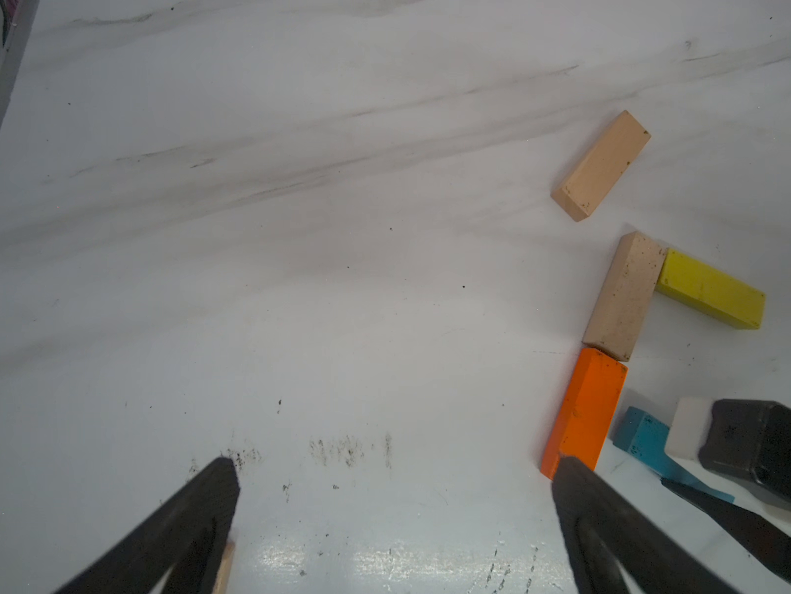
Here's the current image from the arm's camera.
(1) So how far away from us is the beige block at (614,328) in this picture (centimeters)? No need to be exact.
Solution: 23
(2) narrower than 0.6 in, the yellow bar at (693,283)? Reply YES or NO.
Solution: NO
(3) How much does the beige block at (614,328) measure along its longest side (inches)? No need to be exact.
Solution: 3
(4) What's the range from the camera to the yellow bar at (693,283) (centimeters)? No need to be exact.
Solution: 25
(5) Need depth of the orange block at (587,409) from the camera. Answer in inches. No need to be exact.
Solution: 9
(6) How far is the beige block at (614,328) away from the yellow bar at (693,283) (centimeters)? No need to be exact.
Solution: 8
